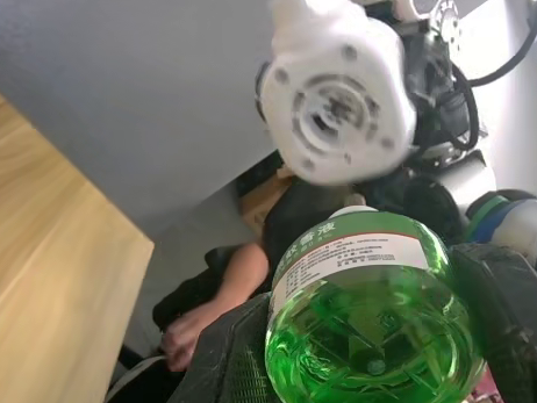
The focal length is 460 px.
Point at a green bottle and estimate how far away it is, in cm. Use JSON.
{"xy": [373, 355], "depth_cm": 9.3}
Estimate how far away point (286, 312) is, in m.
0.084
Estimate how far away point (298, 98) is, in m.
0.162
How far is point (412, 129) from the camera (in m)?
0.172
